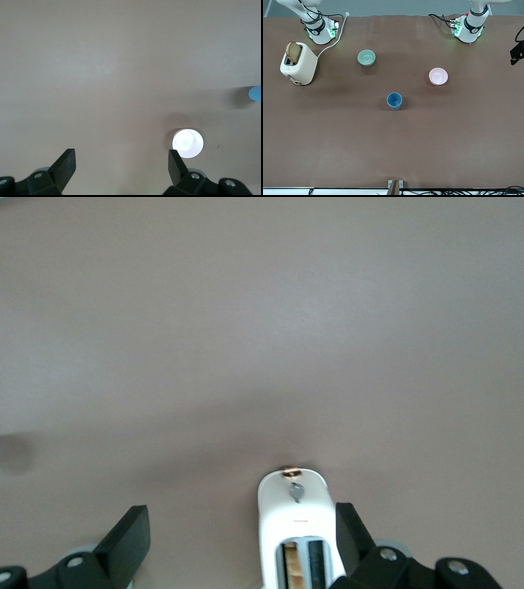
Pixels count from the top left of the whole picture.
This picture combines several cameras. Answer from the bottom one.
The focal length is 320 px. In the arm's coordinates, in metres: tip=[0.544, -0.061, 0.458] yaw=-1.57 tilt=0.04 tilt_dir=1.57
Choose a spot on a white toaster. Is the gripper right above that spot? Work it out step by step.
White toaster: at (295, 527)
Where the gripper would land: (266, 397)
Gap right in the picture ≈ 0.046 m
Gap up in the picture ≈ -0.178 m
Picture right, in the arm's axes = (cos(yaw), sin(yaw)) = (cos(-1.57), sin(-1.57)) = (0.001, -1.000)
Picture up, in the arm's axes = (-sin(yaw), cos(yaw)) = (1.000, 0.001)
Move = gap right * picture right + gap up * picture up = 0.046 * (0.001, -1.000) + (-0.178) * (1.000, 0.001) = (-0.178, -0.046) m
Goal = tip + move = (0.544, -0.061) + (-0.178, -0.046) = (0.366, -0.107) m
Distance to move = sqrt((-0.178)^2 + (-0.046)^2) = 0.184 m
Lined up (within 0.02 m)? 0.184 >= 0.02, so no
